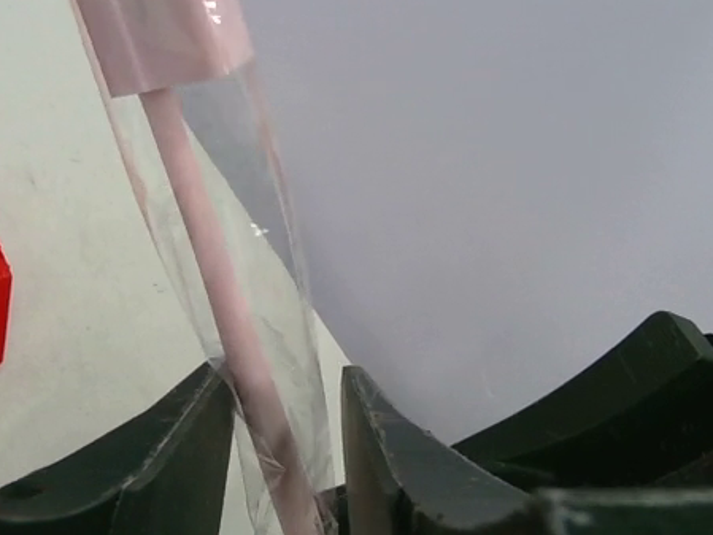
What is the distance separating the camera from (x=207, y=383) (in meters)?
0.122

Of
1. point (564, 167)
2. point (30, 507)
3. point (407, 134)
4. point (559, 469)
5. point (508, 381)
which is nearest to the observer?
point (30, 507)

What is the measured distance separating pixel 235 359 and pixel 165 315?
44.2cm

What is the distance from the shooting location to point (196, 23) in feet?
0.343

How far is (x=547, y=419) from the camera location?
0.173 meters

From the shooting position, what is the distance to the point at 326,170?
70.4 centimetres

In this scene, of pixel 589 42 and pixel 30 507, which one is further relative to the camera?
pixel 589 42

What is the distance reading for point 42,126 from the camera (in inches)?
21.34

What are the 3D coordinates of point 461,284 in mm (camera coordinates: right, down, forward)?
(113, 20, 690)

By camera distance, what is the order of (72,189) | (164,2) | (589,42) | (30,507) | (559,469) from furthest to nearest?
(589,42), (72,189), (559,469), (164,2), (30,507)

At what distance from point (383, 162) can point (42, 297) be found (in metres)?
0.370

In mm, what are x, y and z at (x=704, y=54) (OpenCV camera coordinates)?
(284, -173, 542)

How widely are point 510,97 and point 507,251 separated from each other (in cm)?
15.2

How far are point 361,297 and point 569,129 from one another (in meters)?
0.288

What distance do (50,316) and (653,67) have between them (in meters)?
0.537

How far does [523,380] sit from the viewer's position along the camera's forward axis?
69.9cm

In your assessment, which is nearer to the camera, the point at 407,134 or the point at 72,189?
the point at 72,189

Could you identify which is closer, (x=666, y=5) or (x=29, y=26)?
(x=666, y=5)

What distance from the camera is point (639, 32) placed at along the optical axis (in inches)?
21.84

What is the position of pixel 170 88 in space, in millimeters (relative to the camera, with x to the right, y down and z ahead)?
(-33, -32, 111)

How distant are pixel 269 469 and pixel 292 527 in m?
0.021

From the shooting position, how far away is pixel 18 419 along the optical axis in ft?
1.325

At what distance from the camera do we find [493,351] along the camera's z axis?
70.1 cm
